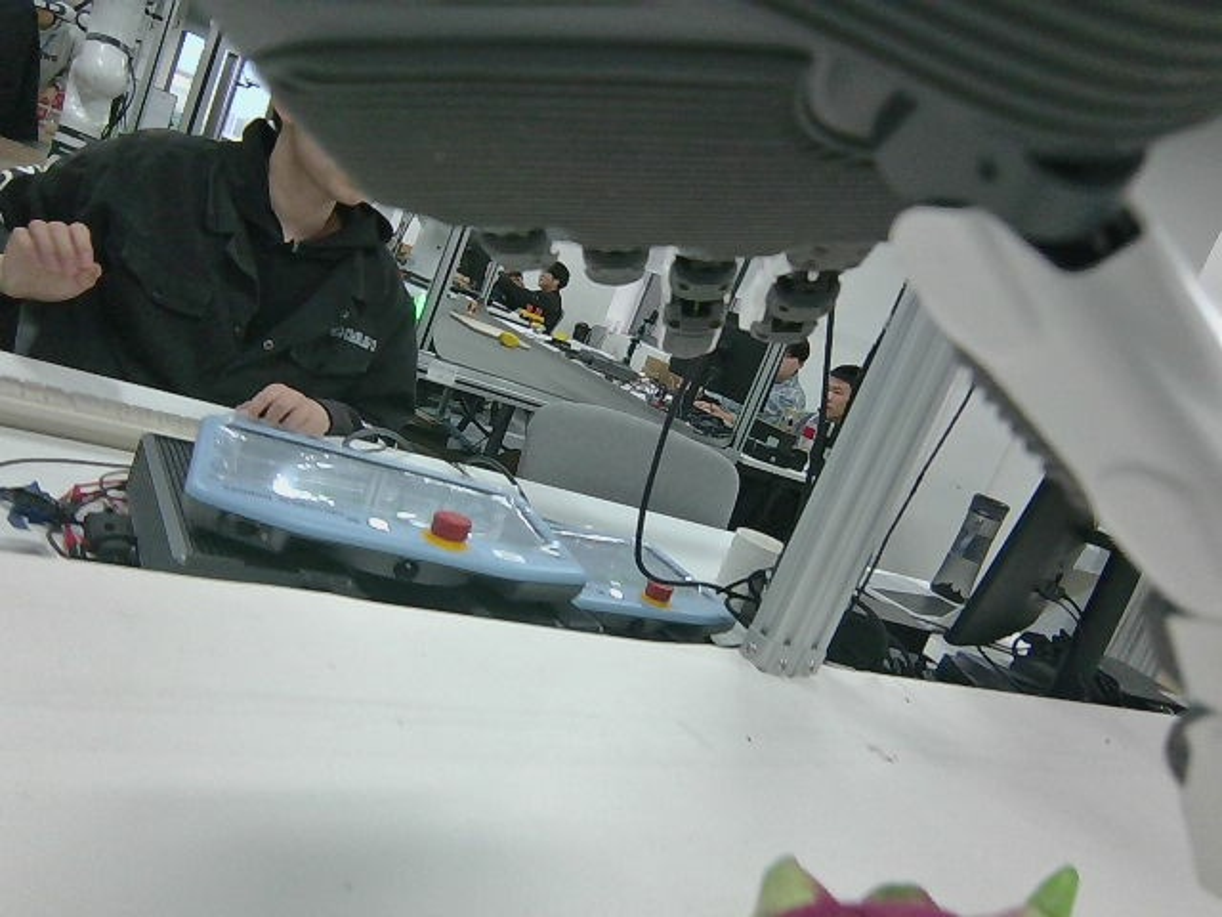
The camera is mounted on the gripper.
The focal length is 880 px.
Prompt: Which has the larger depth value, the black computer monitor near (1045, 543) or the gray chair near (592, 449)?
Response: gray chair

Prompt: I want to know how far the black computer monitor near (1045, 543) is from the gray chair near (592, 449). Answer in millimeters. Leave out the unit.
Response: 737

